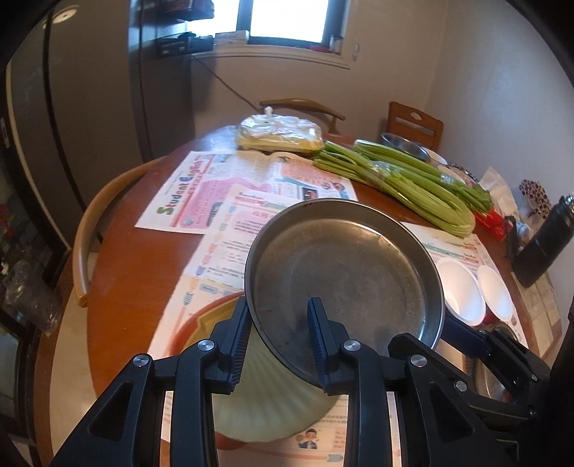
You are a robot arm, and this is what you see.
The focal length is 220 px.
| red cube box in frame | No. |
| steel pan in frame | Yes. |
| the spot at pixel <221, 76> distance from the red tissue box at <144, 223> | Not found. |
